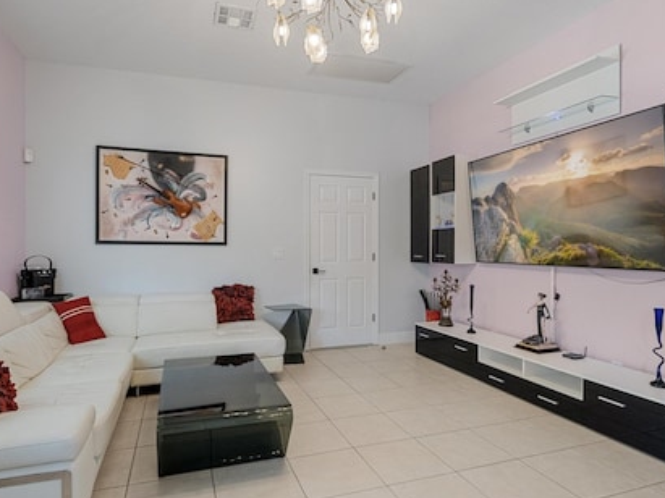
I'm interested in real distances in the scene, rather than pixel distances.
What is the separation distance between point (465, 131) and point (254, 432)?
4.00m

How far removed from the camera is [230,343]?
3672mm

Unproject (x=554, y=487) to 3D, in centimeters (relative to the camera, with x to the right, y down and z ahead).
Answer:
(116, 126, 224)

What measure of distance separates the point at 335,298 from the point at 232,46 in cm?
298

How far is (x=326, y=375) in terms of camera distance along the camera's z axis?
408 cm

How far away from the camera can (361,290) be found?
531 centimetres

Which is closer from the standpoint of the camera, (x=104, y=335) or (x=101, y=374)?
(x=101, y=374)

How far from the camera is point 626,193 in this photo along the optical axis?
9.97 feet

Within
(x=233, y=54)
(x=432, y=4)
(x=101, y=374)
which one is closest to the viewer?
(x=101, y=374)

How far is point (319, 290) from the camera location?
510 cm

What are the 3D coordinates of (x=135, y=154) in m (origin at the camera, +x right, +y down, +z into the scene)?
(-2.10, -1.00, 4.33)

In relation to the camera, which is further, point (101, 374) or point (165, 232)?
point (165, 232)

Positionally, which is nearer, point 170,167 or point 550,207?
point 550,207

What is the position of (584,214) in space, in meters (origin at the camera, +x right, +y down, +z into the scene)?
(1.94, -0.27, 3.35)

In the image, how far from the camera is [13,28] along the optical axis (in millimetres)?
3426

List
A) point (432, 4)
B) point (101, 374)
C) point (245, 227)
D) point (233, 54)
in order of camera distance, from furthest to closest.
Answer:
point (245, 227) > point (233, 54) > point (432, 4) > point (101, 374)

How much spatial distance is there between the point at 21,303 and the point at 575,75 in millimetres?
5030

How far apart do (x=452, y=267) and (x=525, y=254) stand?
4.32 feet

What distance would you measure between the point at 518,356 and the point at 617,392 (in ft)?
2.63

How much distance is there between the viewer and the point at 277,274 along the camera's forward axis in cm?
489

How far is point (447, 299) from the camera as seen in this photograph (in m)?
4.88

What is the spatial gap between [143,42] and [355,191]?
2.77 meters

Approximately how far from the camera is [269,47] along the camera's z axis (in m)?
3.86
